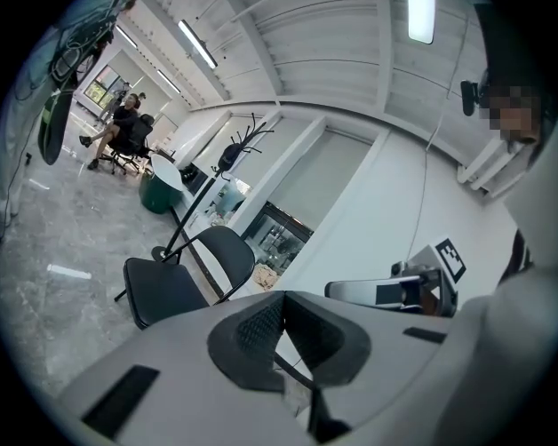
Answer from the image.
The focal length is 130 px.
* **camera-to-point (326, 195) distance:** 5 feet.
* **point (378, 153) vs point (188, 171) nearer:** Point (378, 153).
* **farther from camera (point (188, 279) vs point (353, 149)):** Point (353, 149).
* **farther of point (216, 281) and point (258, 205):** Point (258, 205).
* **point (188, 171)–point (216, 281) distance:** 9 feet.
